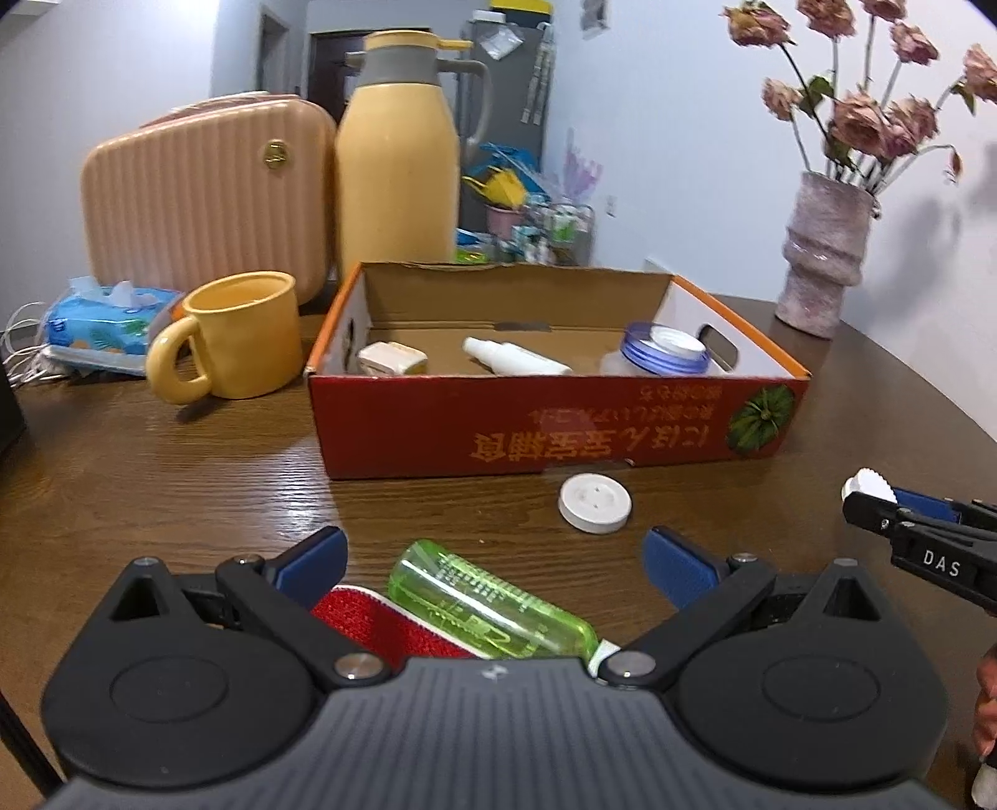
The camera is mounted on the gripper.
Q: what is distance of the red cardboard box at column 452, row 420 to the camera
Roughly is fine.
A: 25 cm.
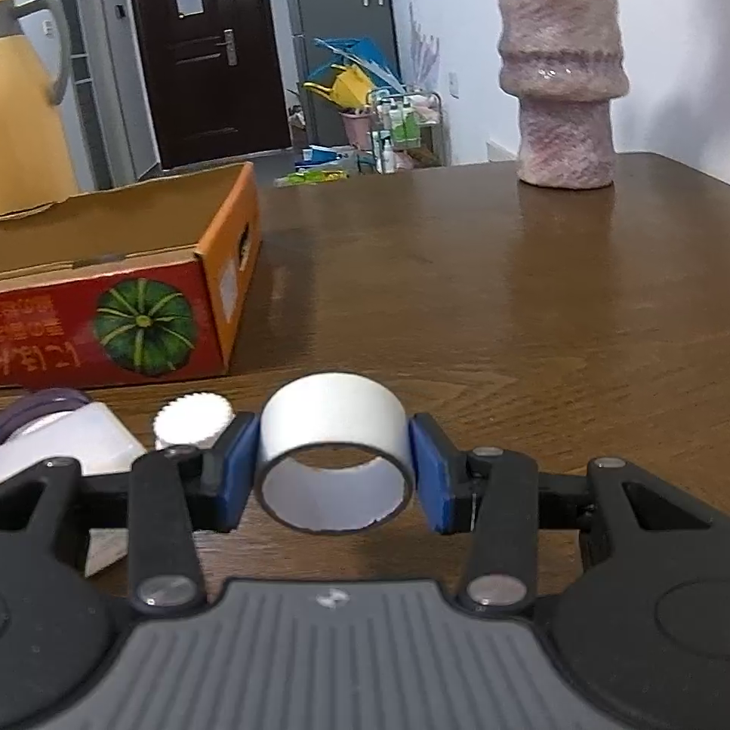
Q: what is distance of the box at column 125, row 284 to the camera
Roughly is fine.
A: 27 cm.
